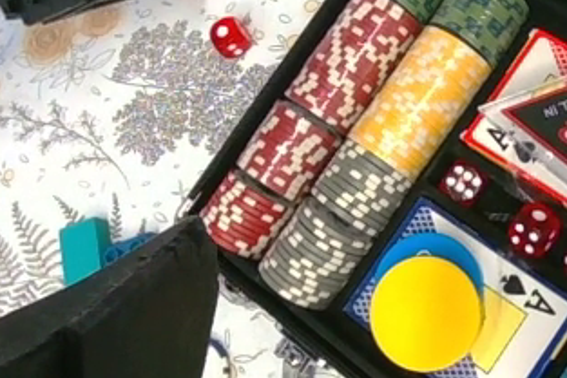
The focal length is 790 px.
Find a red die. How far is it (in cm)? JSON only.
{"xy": [535, 226], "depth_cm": 34.9}
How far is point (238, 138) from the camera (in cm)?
40.0
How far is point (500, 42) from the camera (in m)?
0.373
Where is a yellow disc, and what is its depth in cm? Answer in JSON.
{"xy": [428, 308], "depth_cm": 34.3}
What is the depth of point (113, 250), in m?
0.440
